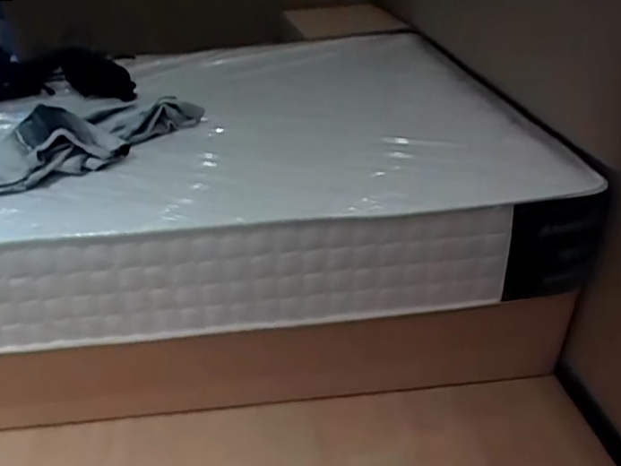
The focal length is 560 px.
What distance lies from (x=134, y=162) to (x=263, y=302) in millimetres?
409

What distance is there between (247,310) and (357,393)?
0.34 meters

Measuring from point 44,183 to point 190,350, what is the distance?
17.40 inches

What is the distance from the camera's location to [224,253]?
96.7 cm

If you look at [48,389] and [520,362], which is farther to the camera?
[520,362]

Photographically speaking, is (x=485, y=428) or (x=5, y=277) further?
(x=485, y=428)

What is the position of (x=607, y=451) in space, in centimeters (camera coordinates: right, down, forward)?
(58.3, 43.0, 114.2)

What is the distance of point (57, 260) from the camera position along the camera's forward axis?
943 millimetres

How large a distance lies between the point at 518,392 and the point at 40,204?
1.03 metres

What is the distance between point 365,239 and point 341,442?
45.7 centimetres

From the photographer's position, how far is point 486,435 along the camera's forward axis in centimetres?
118.9

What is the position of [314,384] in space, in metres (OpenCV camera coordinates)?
(0.009, 0.318, 1.167)

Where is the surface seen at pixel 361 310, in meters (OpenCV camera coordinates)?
(0.095, 0.146, 1.055)

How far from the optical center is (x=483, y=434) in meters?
1.19

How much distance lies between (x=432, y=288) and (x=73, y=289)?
2.147 ft

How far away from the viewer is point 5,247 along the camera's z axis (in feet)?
3.05

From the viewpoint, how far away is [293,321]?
3.437ft

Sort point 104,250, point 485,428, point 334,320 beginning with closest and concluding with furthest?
point 104,250 → point 334,320 → point 485,428

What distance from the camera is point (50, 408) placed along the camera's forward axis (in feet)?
3.69

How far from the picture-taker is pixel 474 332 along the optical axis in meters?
1.13

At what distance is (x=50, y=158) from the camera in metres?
1.06

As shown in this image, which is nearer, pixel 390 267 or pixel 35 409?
pixel 390 267

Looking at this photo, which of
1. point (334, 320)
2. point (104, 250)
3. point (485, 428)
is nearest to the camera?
point (104, 250)
